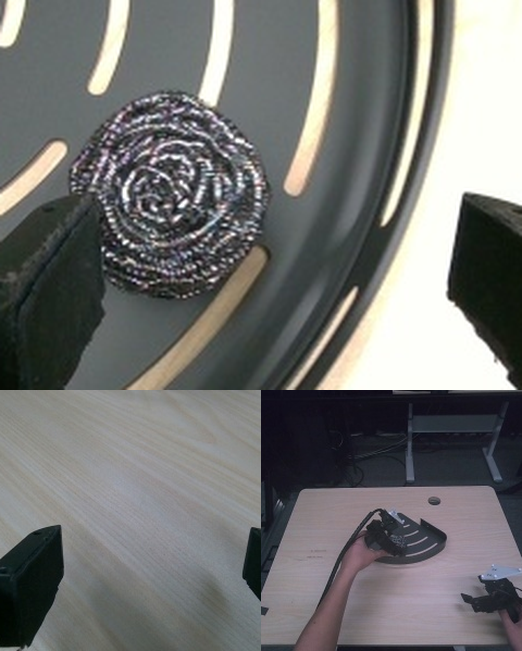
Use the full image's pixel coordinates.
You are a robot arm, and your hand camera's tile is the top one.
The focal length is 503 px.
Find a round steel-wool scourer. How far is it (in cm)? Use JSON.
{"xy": [170, 193], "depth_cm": 13.5}
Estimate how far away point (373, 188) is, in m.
0.178
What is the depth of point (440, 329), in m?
0.169
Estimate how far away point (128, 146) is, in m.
0.140
